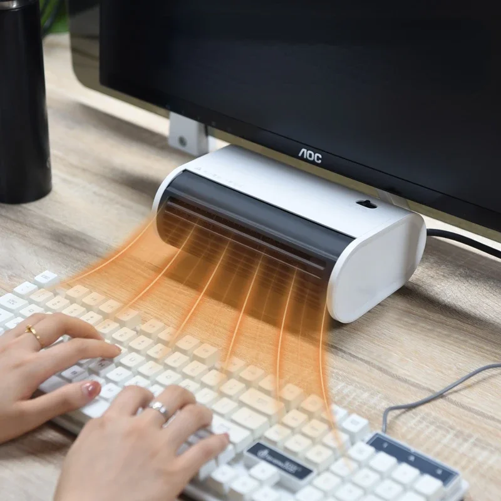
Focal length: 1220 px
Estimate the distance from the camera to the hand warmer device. About 904 millimetres from the camera.
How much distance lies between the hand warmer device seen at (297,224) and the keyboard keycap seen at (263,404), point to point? Around 168 millimetres.
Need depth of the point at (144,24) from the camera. It's about 1027 millimetres away.
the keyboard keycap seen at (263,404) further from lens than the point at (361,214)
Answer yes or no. no
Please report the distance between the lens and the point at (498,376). 864 millimetres, roughly.
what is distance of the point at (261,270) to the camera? 934 millimetres or so.
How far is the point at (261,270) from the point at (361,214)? That's roughly 88 millimetres.
